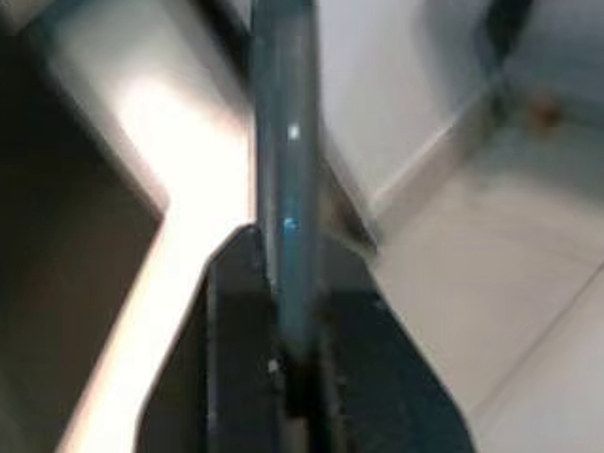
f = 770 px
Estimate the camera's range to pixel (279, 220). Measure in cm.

Maybe 8.1 cm.

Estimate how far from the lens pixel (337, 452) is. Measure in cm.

Looks like 6.9 cm.

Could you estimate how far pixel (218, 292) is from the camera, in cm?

8.1 cm or so.

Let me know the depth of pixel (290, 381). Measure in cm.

Maybe 7.8 cm.

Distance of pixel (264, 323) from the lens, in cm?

Around 7.8 cm.

